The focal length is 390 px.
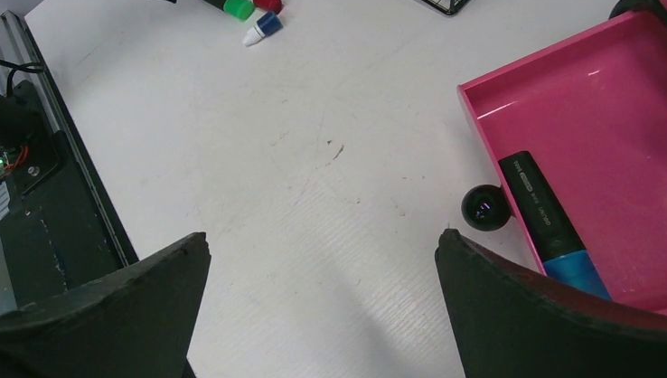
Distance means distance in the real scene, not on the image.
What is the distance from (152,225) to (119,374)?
0.366m

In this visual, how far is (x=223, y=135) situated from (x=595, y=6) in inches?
15.39

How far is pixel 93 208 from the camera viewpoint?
17.81 inches

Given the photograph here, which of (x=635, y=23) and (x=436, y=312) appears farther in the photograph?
(x=436, y=312)

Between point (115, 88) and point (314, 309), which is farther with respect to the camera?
point (115, 88)

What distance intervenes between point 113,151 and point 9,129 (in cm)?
15.9

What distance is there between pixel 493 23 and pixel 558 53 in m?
0.152

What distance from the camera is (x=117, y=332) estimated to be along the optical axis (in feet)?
0.269

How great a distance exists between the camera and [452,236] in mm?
135

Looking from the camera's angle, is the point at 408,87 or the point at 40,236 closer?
the point at 408,87

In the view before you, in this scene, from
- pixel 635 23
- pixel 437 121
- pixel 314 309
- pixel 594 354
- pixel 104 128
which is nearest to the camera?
pixel 594 354

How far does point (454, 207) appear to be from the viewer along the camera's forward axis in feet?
1.106

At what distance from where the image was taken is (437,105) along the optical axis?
37.7 cm

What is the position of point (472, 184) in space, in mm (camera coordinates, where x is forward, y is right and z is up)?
(340, 120, 3)

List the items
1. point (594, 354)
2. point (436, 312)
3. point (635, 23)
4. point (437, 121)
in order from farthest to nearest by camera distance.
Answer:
1. point (437, 121)
2. point (436, 312)
3. point (635, 23)
4. point (594, 354)

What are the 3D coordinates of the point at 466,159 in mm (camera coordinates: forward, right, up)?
(349, 119, 26)

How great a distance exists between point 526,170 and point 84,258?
1.471ft

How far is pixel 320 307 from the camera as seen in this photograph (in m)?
0.336

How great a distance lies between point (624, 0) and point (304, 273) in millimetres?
304

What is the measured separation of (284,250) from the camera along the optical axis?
0.365 m

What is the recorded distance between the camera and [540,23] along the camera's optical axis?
14.92 inches

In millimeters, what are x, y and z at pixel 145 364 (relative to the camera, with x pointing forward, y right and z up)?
(95, -47, -44)

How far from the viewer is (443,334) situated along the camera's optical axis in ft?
0.994
